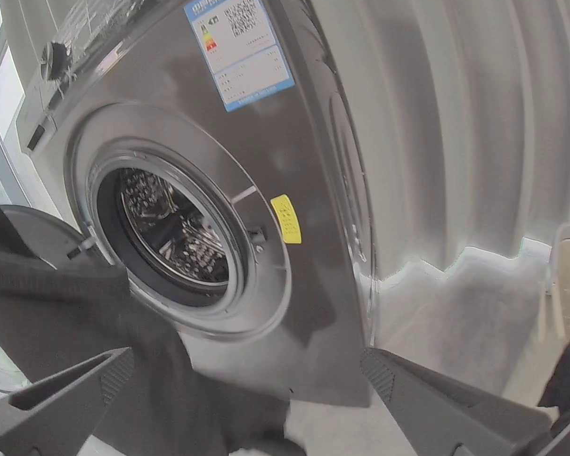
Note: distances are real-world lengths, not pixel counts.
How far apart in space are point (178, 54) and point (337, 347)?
0.417m

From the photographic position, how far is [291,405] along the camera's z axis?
1.638 ft

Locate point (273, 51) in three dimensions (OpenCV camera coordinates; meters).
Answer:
(-0.005, -0.141, 0.170)

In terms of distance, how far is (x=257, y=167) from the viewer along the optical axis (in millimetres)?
231

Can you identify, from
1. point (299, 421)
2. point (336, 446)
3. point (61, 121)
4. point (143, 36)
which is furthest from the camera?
point (299, 421)

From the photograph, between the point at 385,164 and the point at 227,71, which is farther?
the point at 385,164

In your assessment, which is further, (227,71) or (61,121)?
(61,121)

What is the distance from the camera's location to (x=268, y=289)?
1.077 feet

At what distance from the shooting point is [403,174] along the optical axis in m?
0.650

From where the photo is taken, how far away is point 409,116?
565 mm

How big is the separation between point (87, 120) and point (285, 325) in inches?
16.35

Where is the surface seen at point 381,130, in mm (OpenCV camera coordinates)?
(244, -240, 576)

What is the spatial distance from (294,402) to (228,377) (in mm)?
173

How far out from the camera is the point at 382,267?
28.21 inches

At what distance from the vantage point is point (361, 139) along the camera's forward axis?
1.818 ft

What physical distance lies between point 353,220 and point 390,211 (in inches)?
17.89

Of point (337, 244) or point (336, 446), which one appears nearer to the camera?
point (337, 244)

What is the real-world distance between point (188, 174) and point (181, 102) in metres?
0.085

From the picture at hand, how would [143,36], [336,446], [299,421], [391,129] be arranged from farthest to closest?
[391,129] > [299,421] > [336,446] > [143,36]

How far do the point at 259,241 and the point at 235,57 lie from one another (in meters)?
0.195

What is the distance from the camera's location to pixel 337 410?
465 millimetres

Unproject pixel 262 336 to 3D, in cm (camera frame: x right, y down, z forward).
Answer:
(-3.4, 18.1, 38.6)

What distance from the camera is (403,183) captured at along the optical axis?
660mm
